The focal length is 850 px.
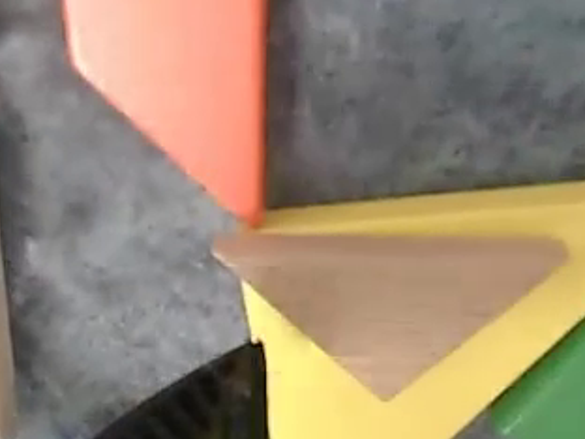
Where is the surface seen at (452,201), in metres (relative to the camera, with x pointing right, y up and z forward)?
(0.023, 0.003, 0.123)

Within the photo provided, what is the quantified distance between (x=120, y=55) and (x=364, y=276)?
4.6cm

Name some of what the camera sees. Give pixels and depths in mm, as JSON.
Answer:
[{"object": "yellow triangle", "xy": [349, 424], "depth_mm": 139}]

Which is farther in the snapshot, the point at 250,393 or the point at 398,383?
the point at 398,383

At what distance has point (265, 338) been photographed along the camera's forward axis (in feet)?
0.44

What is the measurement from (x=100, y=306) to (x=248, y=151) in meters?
0.04

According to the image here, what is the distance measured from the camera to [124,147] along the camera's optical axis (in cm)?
12.7

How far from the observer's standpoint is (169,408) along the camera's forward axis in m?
0.11

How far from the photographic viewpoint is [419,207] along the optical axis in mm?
123

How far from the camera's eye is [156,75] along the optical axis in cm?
11.7

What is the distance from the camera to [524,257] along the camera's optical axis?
0.392 feet

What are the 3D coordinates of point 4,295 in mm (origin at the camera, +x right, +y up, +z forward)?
(-45, -12, 135)

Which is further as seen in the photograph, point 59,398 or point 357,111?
point 59,398

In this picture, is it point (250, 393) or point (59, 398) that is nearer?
point (250, 393)

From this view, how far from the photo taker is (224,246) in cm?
12.6

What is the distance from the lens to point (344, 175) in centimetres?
12.7

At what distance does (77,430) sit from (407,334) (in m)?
0.07

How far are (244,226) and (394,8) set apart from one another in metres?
0.04
